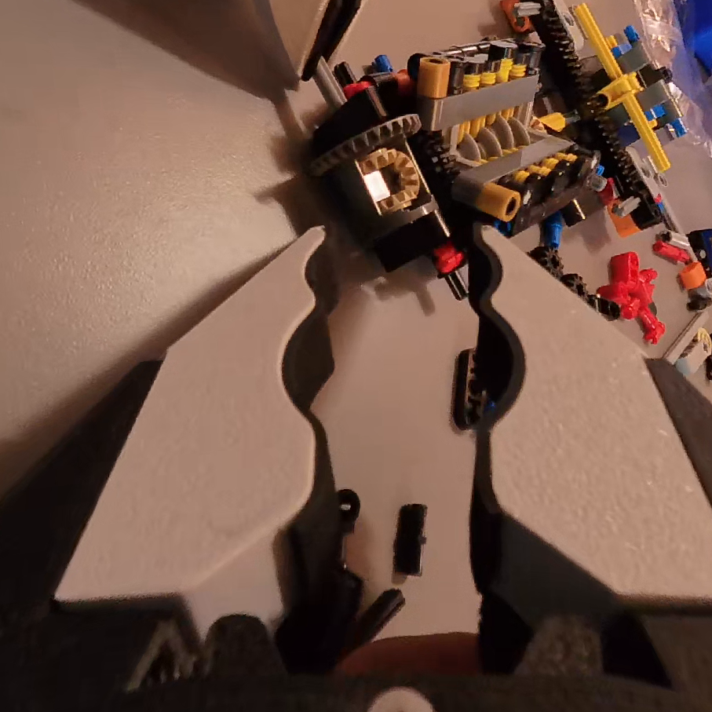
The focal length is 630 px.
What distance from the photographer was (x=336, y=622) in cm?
14.1

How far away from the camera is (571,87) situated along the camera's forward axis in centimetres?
22.2

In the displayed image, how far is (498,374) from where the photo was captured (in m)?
0.10

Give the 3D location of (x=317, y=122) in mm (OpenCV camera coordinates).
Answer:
(-9, -63, 161)

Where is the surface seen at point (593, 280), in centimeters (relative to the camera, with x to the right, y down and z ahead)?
(9.2, -3.1, 23.2)

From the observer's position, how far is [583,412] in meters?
0.08

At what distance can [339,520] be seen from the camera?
142 millimetres

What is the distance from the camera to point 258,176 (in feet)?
0.49

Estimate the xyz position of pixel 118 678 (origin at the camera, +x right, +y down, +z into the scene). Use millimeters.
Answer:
(-20, 28, 62)

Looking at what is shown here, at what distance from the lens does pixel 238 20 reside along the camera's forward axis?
15.1cm

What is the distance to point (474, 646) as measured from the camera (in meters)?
0.15

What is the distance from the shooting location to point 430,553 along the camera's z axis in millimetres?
162
